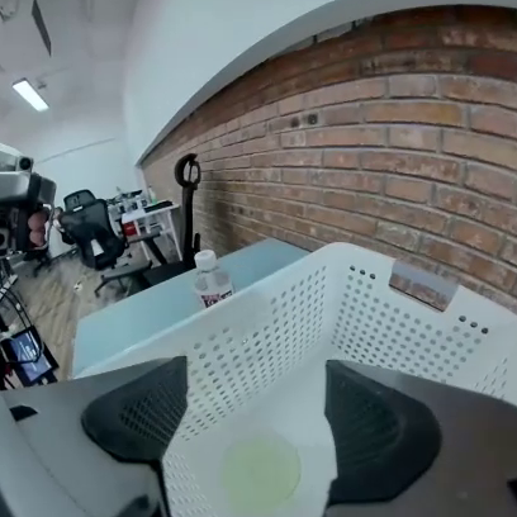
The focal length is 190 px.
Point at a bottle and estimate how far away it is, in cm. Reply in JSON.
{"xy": [212, 284], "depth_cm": 27.5}
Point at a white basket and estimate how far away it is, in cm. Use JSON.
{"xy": [257, 351], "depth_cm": 23.0}
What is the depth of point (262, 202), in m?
0.820
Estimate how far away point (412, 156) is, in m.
0.315
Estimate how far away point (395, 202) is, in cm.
39.0
